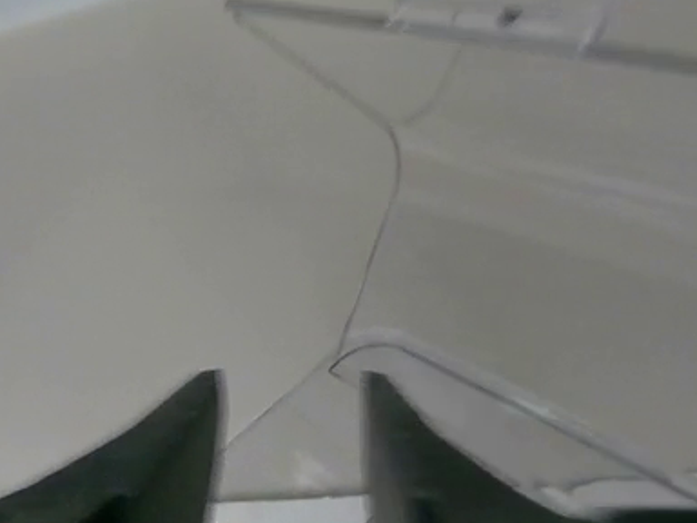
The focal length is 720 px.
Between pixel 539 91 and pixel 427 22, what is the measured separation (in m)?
0.082

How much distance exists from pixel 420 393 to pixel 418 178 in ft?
0.519

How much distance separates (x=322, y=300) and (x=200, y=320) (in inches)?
4.04

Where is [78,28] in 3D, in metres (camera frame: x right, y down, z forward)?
(-0.163, -0.141, 0.430)

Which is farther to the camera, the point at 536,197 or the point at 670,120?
the point at 536,197

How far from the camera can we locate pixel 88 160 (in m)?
0.485

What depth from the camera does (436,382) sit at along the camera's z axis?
0.388 m

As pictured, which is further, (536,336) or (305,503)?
(536,336)

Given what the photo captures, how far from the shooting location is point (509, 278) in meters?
0.534

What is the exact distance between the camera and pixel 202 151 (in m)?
0.478

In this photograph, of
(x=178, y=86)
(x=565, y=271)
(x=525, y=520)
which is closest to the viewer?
(x=525, y=520)

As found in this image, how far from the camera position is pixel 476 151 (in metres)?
0.470

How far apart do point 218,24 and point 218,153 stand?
86 millimetres

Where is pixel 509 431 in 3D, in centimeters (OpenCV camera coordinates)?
(8.1, 8.6, 36.0)

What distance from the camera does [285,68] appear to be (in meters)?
0.441

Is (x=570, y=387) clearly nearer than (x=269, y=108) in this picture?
No

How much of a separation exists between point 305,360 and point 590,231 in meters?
0.247

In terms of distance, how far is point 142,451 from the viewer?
9.6 centimetres

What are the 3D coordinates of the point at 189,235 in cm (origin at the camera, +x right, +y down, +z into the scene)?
(-11.7, -1.9, 52.0)

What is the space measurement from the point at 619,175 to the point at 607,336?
0.148m

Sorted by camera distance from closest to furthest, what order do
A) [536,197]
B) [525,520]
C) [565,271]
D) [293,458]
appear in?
[525,520], [293,458], [536,197], [565,271]

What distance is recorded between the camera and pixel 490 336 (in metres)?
0.571

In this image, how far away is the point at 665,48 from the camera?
424mm
